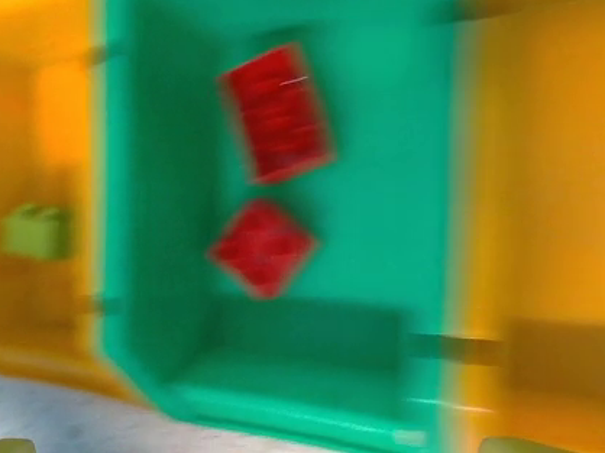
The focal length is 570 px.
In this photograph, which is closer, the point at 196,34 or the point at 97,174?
the point at 97,174

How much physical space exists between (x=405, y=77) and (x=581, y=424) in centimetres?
14.2

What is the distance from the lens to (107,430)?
29.4cm

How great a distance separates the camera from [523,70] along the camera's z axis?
21.8 cm

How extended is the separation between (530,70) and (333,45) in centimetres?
7.7

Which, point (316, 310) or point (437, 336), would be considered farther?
point (316, 310)

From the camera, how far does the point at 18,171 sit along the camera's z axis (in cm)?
29.1

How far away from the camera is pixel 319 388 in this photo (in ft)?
0.725

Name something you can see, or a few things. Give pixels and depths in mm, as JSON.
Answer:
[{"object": "green plastic bin", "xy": [361, 382], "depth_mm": 226}]

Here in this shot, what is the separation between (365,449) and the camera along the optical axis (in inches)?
8.24

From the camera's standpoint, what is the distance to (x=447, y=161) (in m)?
0.154

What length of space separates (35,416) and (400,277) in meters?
0.229

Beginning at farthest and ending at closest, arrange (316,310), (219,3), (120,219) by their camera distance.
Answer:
(316,310) > (219,3) > (120,219)

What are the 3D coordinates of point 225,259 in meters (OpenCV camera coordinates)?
(-0.033, 0.014, 0.236)

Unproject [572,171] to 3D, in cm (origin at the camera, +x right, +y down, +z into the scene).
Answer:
(9.6, -1.9, 21.3)

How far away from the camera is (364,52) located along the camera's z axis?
23.8cm

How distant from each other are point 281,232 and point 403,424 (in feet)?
0.286

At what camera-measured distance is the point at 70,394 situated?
30.3 cm
